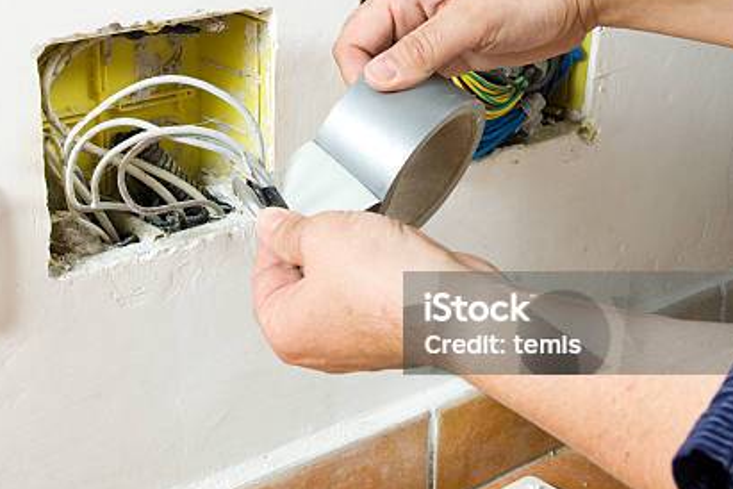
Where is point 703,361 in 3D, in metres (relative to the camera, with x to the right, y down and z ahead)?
(0.15, 0.05, 0.61)

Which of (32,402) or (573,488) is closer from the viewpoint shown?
(32,402)

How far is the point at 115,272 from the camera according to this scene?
0.87m

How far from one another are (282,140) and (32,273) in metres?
0.20

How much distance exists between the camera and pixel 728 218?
4.33 feet

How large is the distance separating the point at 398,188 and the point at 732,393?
278 millimetres

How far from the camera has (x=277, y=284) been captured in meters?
0.72

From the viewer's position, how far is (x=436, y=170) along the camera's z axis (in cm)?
81

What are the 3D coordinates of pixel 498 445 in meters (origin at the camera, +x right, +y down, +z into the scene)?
(0.11, 0.17, 1.17)

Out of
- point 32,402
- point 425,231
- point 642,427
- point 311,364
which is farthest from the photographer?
point 425,231

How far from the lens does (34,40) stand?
2.48 ft

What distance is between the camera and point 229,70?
938 millimetres

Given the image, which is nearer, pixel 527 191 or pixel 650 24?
pixel 650 24

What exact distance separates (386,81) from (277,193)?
4.9 inches

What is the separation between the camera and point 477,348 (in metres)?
0.66

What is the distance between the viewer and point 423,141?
0.73m

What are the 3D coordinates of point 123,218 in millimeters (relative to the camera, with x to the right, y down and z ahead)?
(-168, -18, 909)

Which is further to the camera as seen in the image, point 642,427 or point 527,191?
point 527,191

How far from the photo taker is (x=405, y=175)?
2.51ft

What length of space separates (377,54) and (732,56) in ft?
1.71

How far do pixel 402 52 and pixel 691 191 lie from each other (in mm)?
577

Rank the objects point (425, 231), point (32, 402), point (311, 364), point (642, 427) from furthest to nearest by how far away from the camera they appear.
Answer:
point (425, 231) → point (32, 402) → point (311, 364) → point (642, 427)

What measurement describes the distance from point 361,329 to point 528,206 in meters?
0.47
